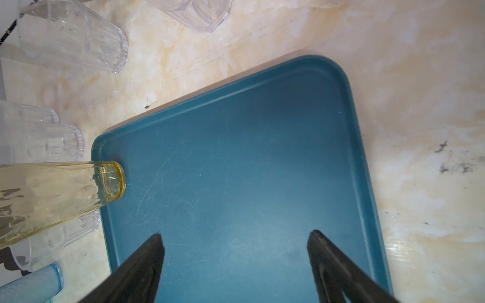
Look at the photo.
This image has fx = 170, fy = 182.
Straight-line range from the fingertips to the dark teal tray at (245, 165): 0.101 metres.
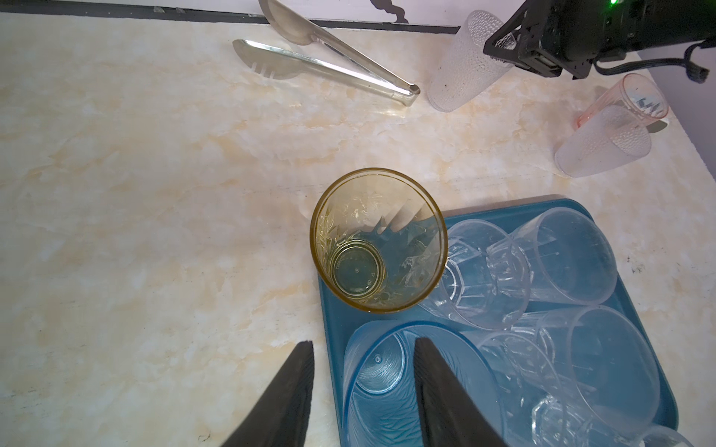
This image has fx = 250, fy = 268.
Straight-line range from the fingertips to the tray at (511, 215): 0.312 metres.
